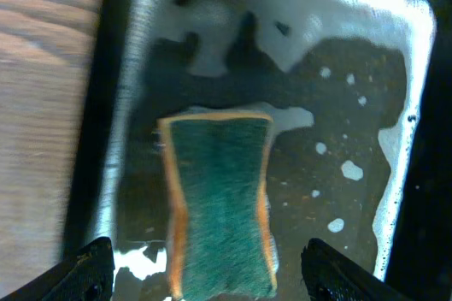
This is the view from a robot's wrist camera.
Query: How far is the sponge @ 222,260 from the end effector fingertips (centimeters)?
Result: approximately 4.3 cm
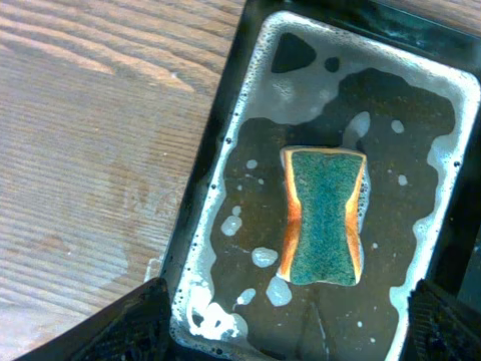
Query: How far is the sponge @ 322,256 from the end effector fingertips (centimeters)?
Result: approximately 12.2 cm
